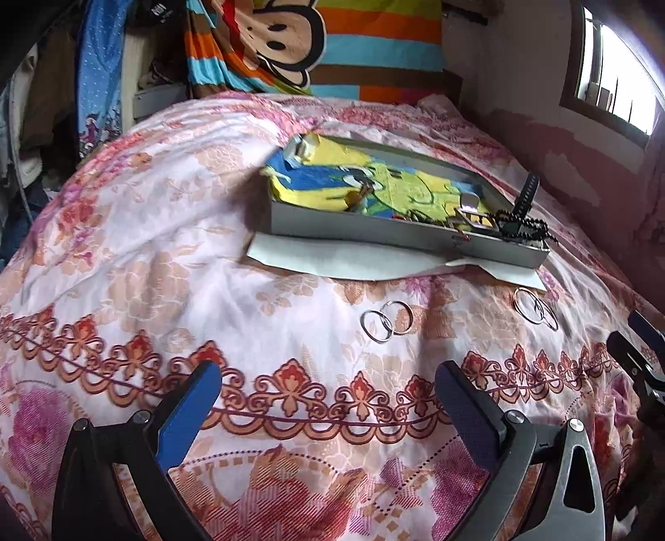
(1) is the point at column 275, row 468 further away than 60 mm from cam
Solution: Yep
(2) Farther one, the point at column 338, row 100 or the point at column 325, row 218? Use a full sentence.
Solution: Comparing how far the point at column 338, row 100 and the point at column 325, row 218 are from the camera, the farther is the point at column 338, row 100.
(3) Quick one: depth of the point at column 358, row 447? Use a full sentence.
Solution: The range from the camera to the point at column 358, row 447 is 140 mm.
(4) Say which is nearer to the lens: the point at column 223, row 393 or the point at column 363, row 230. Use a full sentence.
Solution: Out of the point at column 223, row 393 and the point at column 363, row 230, closest to the camera is the point at column 223, row 393.
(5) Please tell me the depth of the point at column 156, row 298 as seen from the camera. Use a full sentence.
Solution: From the look of it, the point at column 156, row 298 is 142 mm from the camera.
